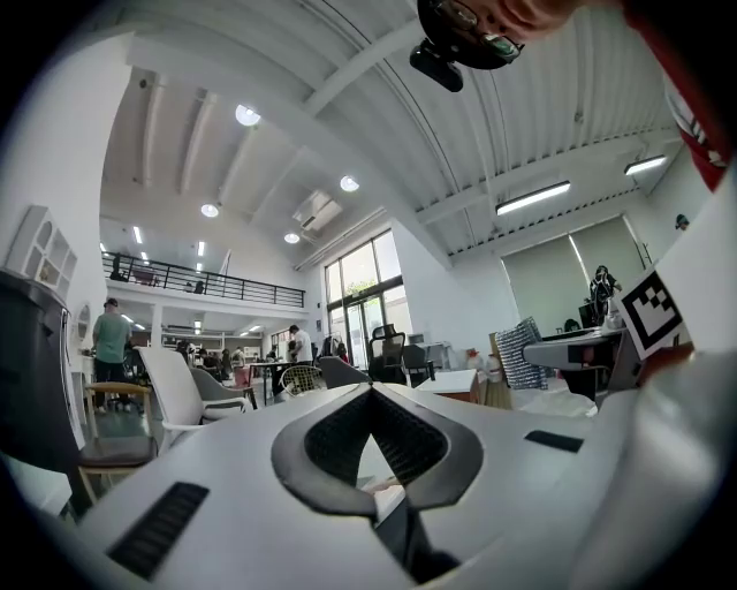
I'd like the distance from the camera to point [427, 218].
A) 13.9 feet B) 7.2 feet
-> B)
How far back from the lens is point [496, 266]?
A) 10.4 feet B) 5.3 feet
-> A)
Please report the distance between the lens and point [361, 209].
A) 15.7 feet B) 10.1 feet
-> A)
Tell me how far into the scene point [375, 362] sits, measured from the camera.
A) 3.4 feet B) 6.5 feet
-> B)
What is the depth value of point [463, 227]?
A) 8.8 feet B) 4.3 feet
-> A)
